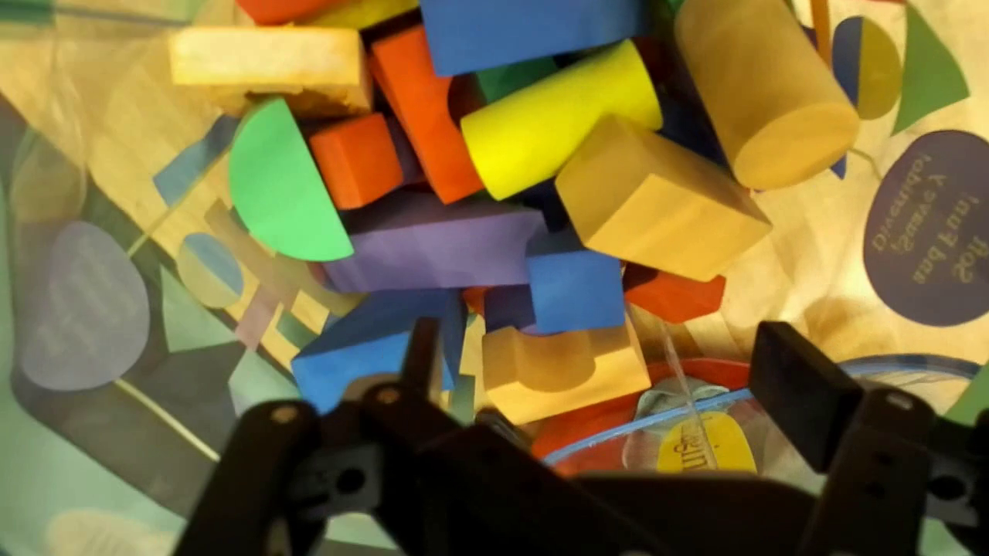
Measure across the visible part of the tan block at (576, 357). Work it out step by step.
Actual span ~ 7.7 cm
Edge pixels: (484, 384), (637, 341)
Apparent span = sqrt((637 - 484)**2 + (384 - 341)**2) = 159 px
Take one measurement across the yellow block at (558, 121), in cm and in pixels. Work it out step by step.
Actual span ~ 7.3 cm
Edge pixels: (473, 161), (650, 80)
Apparent span = sqrt((650 - 473)**2 + (161 - 80)**2) = 195 px
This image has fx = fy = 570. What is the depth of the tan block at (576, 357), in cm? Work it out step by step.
Distance from the camera = focal length * actual span / apparent span = 570 * 7.7 / 159 = 27.6 cm
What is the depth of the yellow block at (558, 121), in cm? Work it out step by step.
Distance from the camera = focal length * actual span / apparent span = 570 * 7.3 / 195 = 21.3 cm
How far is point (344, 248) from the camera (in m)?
0.277
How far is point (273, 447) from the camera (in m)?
0.097
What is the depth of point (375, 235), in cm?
29.1
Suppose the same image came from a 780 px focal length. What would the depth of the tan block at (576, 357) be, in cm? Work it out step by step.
Distance from the camera = focal length * actual span / apparent span = 780 * 7.7 / 159 = 37.8 cm
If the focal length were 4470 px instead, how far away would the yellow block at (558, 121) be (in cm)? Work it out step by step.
Distance from the camera = focal length * actual span / apparent span = 4470 * 7.3 / 195 = 167.3 cm
